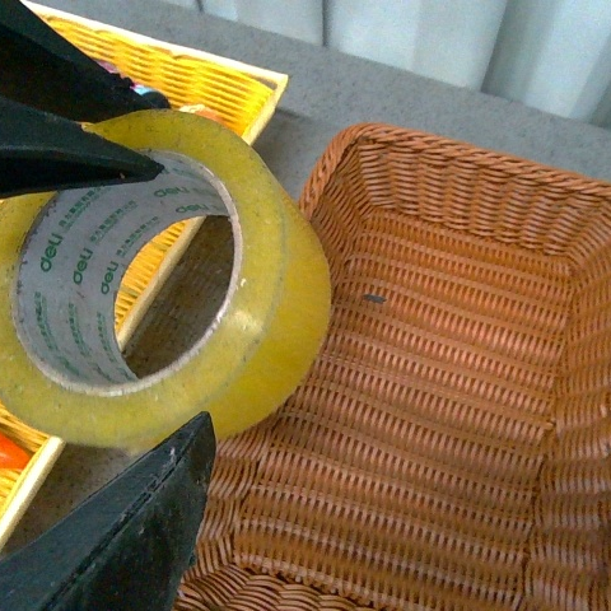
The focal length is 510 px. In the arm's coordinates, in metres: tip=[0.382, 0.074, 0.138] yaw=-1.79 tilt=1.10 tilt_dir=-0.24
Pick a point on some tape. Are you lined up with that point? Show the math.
Tape: pixel (273, 317)
Where the gripper would land if it went straight down: (368, 562)
Offset right in the image: about -0.036 m
Offset up in the image: about 0.042 m
Image right, in the arm's axes = (cos(yaw), sin(yaw)) = (cos(-1.79), sin(-1.79)) = (-0.217, -0.976)
Image up, in the arm's axes = (-sin(yaw), cos(yaw)) = (0.976, -0.217)
Move = offset right * image right + offset up * image up = -0.036 * (-0.217, -0.976) + 0.042 * (0.976, -0.217) = (0.049, 0.026) m
Target = tip + move = (0.382, 0.074) + (0.049, 0.026) = (0.431, 0.100) m
Distance to move = sqrt(0.049^2 + 0.026^2) = 0.055 m
Lined up (within 0.02 m)? 0.055 >= 0.02, so no
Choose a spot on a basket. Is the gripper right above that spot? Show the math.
Basket: pixel (476, 382)
Where the gripper would land if it went straight down: (368, 562)
Offset right in the image: about 0.072 m
Offset up in the image: about 0.111 m
Image right, in the arm's axes = (cos(yaw), sin(yaw)) = (cos(-1.79), sin(-1.79)) = (-0.217, -0.976)
Image up, in the arm's axes = (-sin(yaw), cos(yaw)) = (0.976, -0.217)
Move = offset right * image right + offset up * image up = 0.072 * (-0.217, -0.976) + 0.111 * (0.976, -0.217) = (0.093, -0.094) m
Target = tip + move = (0.382, 0.074) + (0.093, -0.094) = (0.475, -0.020) m
Distance to move = sqrt(0.093^2 + (-0.094)^2) = 0.132 m
Lined up (within 0.02 m)? 0.132 >= 0.02, so no
